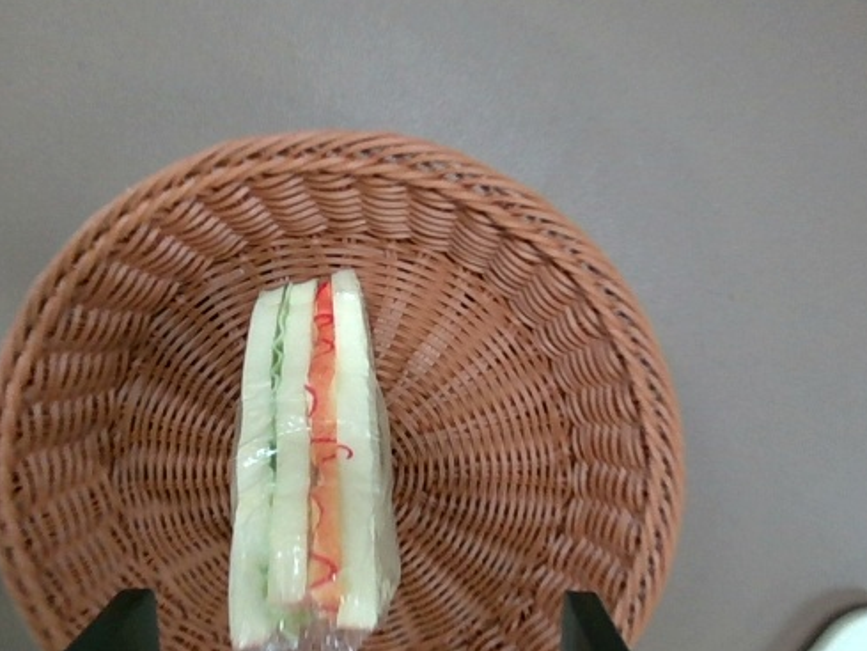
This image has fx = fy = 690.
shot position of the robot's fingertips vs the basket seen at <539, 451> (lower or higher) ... lower
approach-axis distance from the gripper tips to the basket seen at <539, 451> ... 16.7 centimetres
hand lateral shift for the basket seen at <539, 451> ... right: 7.2 centimetres
